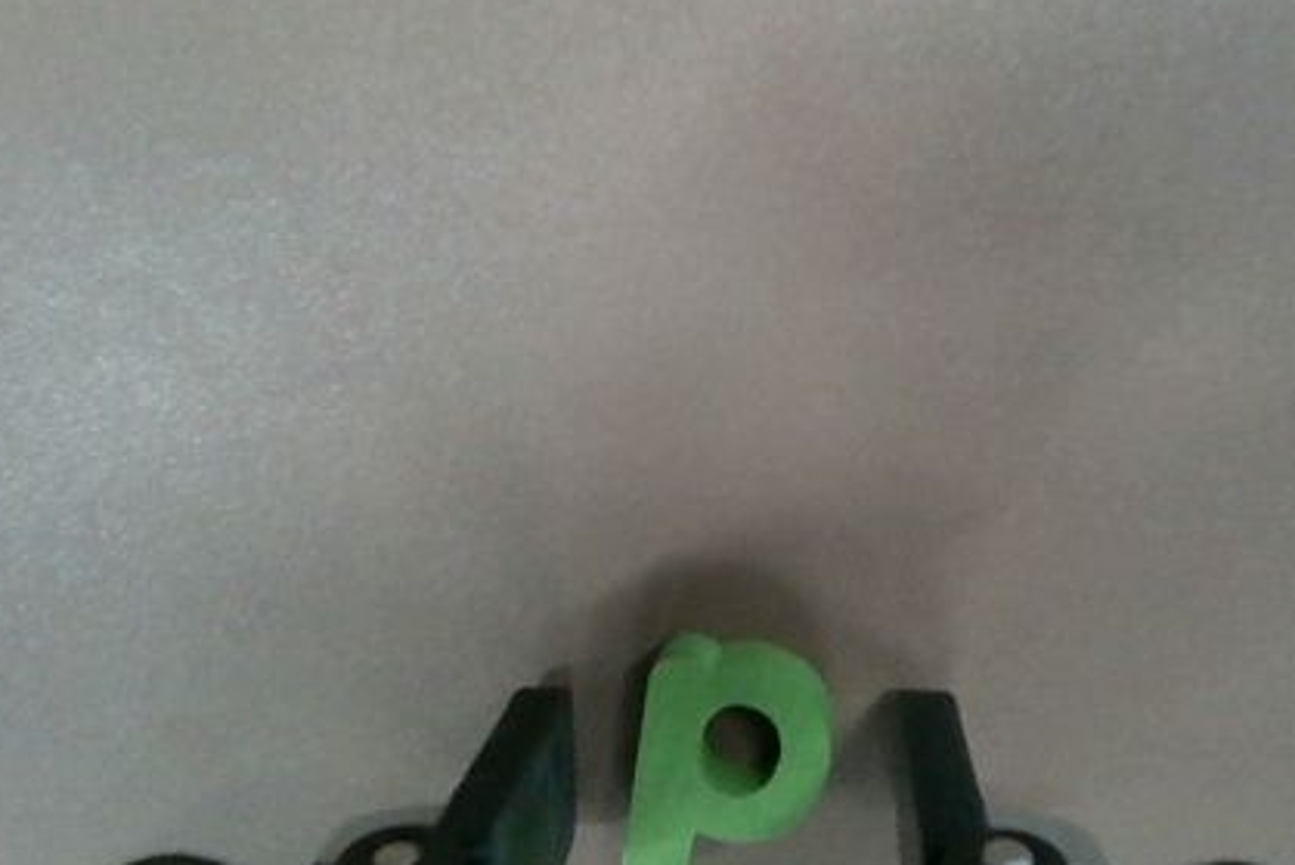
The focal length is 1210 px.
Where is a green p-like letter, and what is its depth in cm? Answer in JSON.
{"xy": [689, 789], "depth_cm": 14.9}
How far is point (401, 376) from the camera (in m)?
0.152
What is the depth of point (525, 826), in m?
0.137
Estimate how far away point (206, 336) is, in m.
0.152
